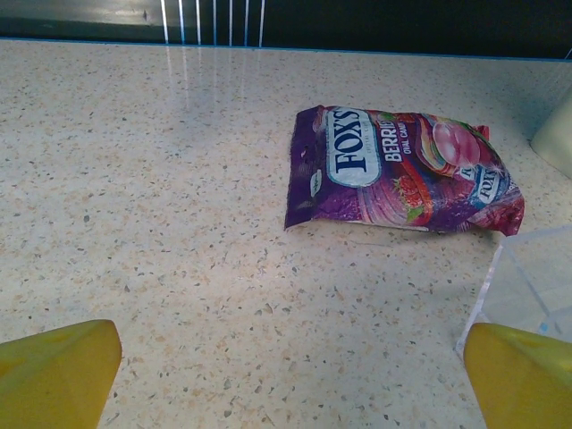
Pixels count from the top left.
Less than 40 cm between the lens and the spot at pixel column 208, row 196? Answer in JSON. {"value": true}
